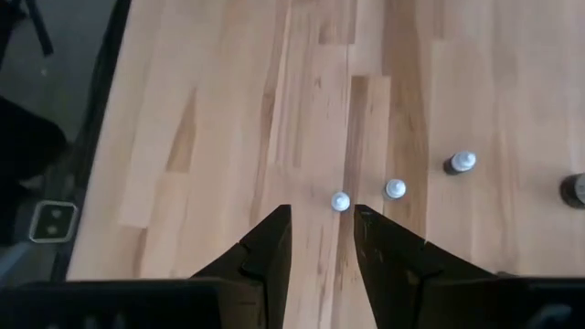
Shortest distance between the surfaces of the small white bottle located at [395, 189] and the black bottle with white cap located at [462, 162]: 5.2 cm
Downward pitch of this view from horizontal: 75°
